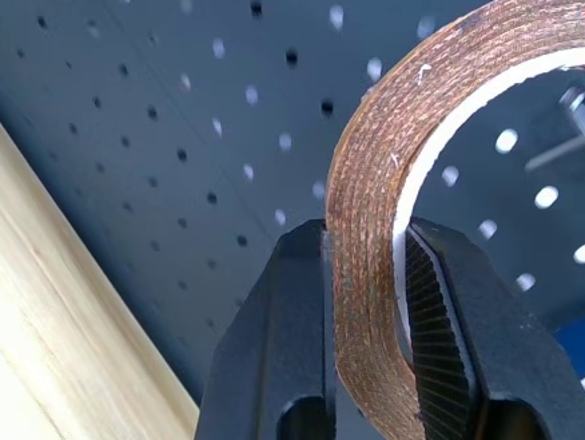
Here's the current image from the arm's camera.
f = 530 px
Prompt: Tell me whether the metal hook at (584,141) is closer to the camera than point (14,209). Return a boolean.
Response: true

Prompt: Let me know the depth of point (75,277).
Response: approximately 28.2 centimetres

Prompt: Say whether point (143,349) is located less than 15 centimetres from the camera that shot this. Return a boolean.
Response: false

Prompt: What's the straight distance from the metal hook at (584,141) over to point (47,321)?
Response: approximately 24.5 centimetres

